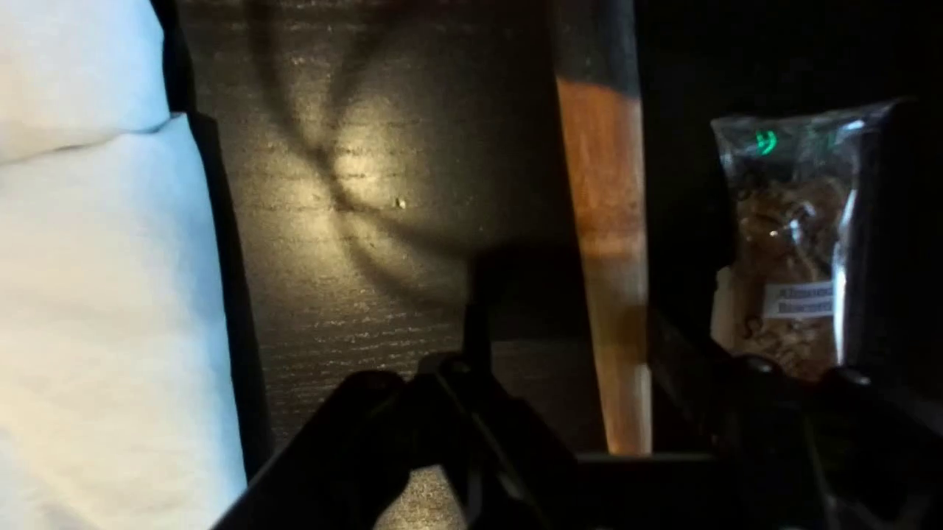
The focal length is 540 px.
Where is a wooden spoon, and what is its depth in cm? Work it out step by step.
Location: (608, 184)
Edges: (576, 229), (645, 223)
Span in pixels = √((645 − 576)² + (229 − 223)²) = 69 px
Real span ≈ 1.9 cm
Depth = focal length × real span / span in pixels = 540 × 1.9 / 69 = 14.9 cm
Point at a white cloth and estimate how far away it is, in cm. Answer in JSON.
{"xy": [110, 309], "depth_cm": 16.0}
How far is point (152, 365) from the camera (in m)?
0.167
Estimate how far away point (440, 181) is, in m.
0.169
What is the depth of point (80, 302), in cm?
16.0
